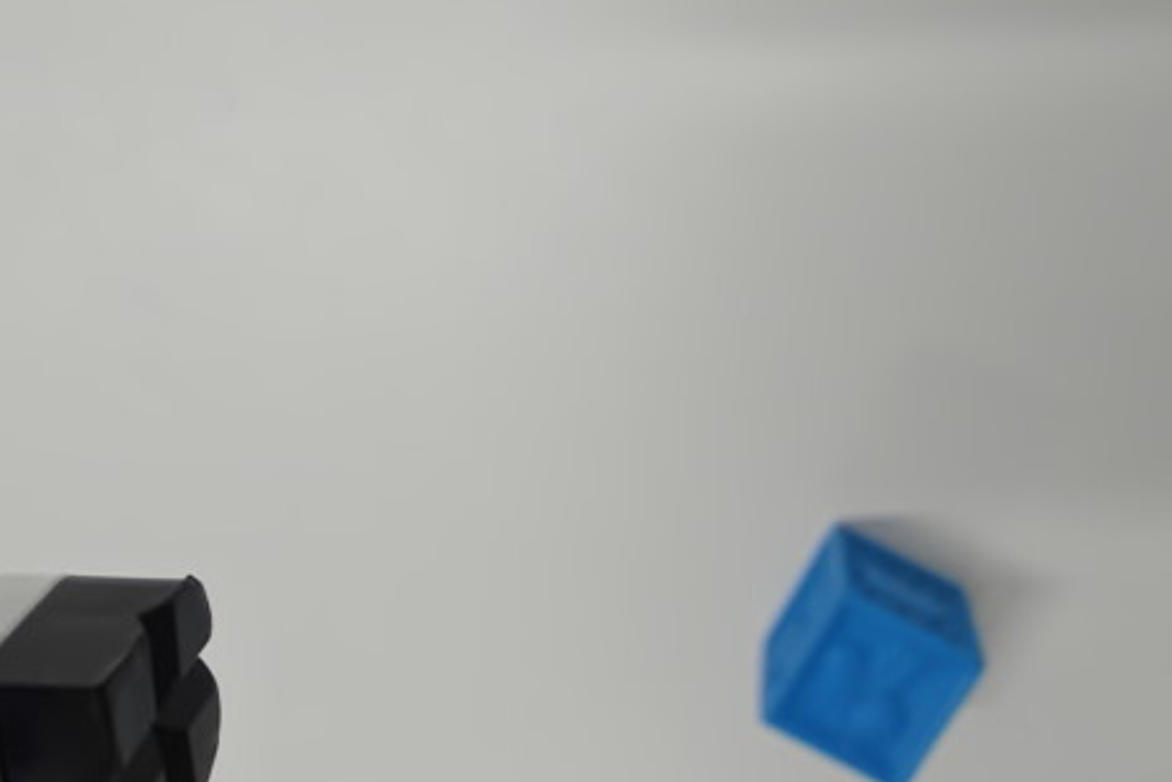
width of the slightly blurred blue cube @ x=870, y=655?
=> about 6.9 cm
